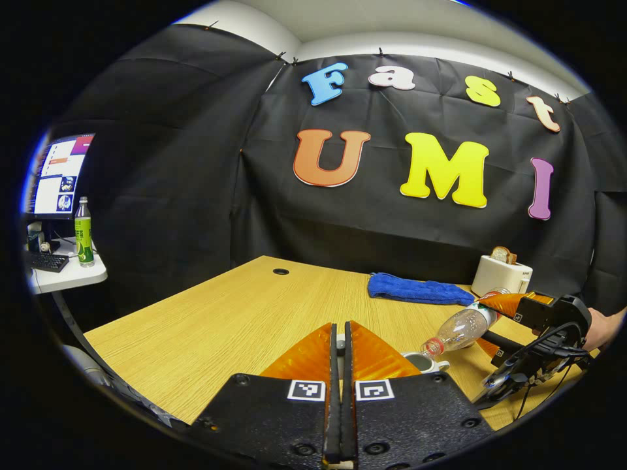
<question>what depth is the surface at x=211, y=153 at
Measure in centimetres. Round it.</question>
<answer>approx. 70 centimetres</answer>
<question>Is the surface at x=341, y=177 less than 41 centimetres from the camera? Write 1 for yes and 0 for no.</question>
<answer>0</answer>
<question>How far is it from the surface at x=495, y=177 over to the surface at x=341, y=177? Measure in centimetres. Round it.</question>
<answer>approx. 60 centimetres</answer>
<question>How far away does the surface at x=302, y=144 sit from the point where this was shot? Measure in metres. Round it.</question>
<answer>approx. 0.80 metres</answer>
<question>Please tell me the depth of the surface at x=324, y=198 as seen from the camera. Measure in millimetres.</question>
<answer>approx. 758 millimetres</answer>
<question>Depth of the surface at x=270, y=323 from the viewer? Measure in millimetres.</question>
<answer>approx. 345 millimetres</answer>
